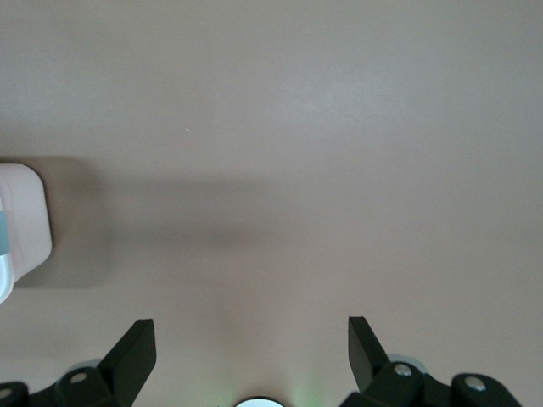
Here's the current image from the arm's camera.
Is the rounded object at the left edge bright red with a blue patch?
No, the rounded object at the left edge is white, with a light blue patch.
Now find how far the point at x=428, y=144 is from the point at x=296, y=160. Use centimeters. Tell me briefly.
Estimated: 23.3 centimeters.
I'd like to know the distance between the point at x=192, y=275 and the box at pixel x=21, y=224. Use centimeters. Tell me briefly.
My estimate is 29.3 centimeters.
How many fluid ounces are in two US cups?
16 fluid ounces
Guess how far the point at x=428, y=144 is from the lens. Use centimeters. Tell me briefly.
It's roughly 57.4 centimeters from the lens.
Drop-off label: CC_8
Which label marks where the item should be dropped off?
The drop-off label is CC_8.
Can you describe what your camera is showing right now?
I see a mostly bare, greyish-beige surface with a white rounded object partly in view at the left edge, my black gripper fingers at the bottom, and a pale rounded thing just peeking in between them.
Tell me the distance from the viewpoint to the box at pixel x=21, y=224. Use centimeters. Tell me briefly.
About 52.2 centimeters from the camera.
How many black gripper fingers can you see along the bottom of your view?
I can see two black gripper fingers.
